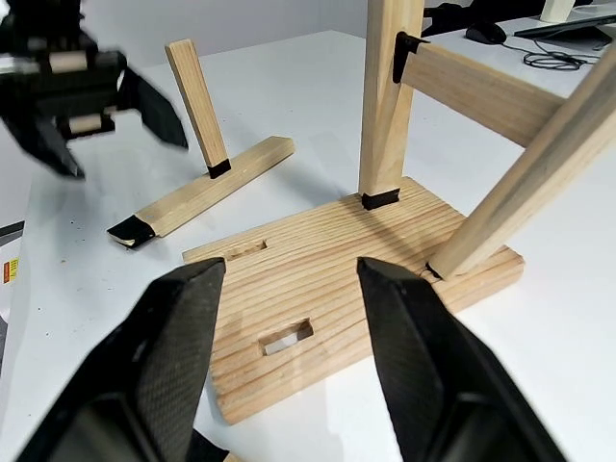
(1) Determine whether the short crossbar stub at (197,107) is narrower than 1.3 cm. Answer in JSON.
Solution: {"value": false}
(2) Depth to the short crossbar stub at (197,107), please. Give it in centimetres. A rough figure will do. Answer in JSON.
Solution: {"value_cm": 28}
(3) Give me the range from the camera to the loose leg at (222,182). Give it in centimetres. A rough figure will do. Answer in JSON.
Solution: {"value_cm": 33}
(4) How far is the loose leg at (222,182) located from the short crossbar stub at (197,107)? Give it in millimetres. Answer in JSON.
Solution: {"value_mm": 79}
